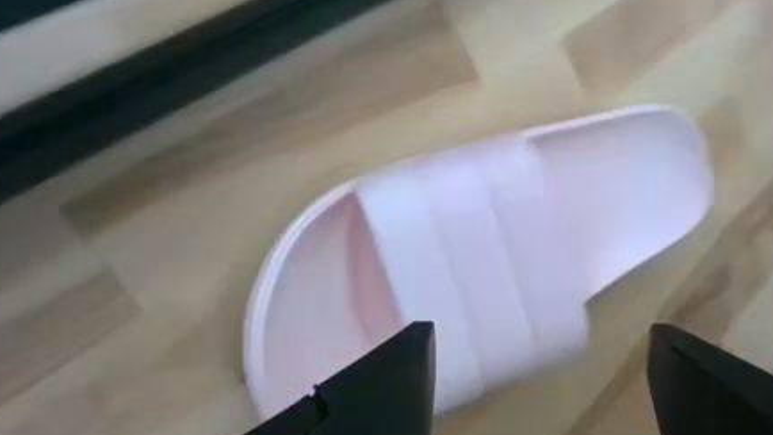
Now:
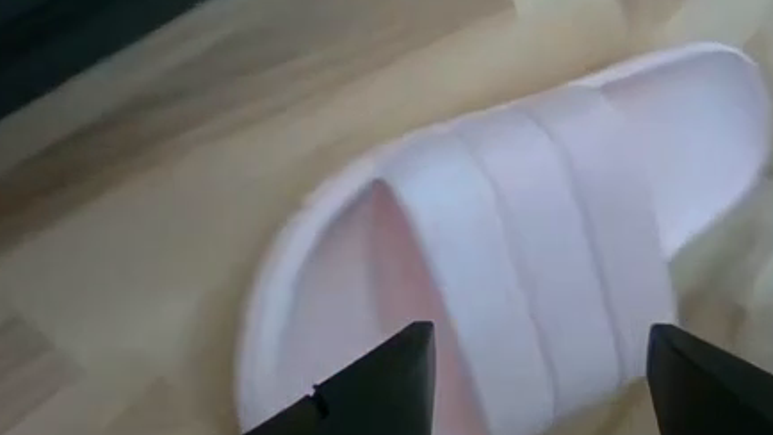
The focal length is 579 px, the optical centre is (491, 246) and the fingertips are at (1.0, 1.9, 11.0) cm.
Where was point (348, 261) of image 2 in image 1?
[331, 255]
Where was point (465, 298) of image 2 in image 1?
[410, 292]
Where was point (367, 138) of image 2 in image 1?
[357, 173]
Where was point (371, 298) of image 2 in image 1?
[348, 286]
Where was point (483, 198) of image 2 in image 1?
[427, 215]
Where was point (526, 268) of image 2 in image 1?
[460, 272]
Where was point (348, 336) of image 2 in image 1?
[330, 314]
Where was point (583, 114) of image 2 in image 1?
[508, 158]
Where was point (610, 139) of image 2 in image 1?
[534, 180]
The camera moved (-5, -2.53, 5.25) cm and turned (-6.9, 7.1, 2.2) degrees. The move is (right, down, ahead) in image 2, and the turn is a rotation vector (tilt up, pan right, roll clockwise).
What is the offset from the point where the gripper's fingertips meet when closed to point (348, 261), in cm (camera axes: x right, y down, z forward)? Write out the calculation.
Same point in image 1: (331, 255)
Lens distortion: small
With the camera's turn undone = (331, 255) rotated by (6.9, -7.1, -2.2) degrees = (249, 192)
Disparity in x = 249 - 348 = -99 px
Pixels from centre = 249 - 491 = -242 px
Depth = (focal length · move right - pixels from centre · move ahead) / disparity = (579 · (-5) - (-242) · 5.25) / (-99) = (-2895 - (-1270.5)) / (-99) = -1624.5 / (-99) = 16.4 cm
Right of the camera = (x - centre x) · depth / focal length = (348 - 491) · 16.4 / 579 = -4.1 cm
Down from the camera = (y - centre y) · depth / focal length = (261 - 246) · 16.4 / 579 = 0.4 cm
Offset = (right, down, depth) - fingertips = (-4.1, 0.4, 16.4) - (1.0, 1.9, 11.0) = (-5.1, -1.5, 5.4) cm
Between the fingers? no
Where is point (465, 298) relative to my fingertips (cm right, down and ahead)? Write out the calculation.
Same point in image 1: (410, 292)
Lens distortion: small
With the camera's turn undone = (410, 292) rotated by (6.9, -7.1, -2.2) degrees = (336, 227)
Disparity in x = 336 - 465 = -129 px
Pixels from centre = 336 - 491 = -155 px
Depth = (focal length · move right - pixels from centre · move ahead) / disparity = (579 · (-5) - (-155) · 5.25) / (-129) = (-2895 - (-813.75)) / (-129) = -2081.25 / (-129) = 16.1 cm
Right of the camera = (x - centre x) · depth / focal length = (465 - 491) · 16.1 / 579 = -0.7 cm
Down from the camera = (y - centre y) · depth / focal length = (298 - 246) · 16.1 / 579 = 1.4 cm
Offset = (right, down, depth) - fingertips = (-0.7, 1.4, 16.1) - (1.0, 1.9, 11.0) = (-1.7, -0.5, 5.1) cm
Between the fingers? no
